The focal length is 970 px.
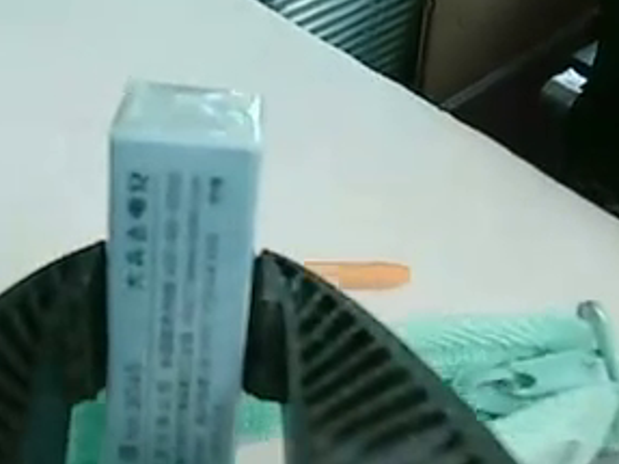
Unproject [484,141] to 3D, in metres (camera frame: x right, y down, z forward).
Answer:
(0.094, -0.049, 0.535)

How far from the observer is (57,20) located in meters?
0.553

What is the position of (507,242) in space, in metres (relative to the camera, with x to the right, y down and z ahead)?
(0.094, 0.004, 0.478)

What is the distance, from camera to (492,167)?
1.704 ft

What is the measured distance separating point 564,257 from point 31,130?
268 mm

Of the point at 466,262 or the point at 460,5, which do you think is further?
the point at 460,5

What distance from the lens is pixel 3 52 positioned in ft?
1.713

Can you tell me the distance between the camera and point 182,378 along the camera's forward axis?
0.132 meters

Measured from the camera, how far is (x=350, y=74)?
56.2cm

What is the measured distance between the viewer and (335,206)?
47.8 centimetres

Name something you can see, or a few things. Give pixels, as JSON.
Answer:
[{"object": "pale blue rectangular eraser", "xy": [182, 184]}]

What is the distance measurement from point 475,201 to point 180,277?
38.6cm

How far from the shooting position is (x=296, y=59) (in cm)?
56.4

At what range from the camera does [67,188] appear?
0.456 meters

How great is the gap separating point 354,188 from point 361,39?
0.848m
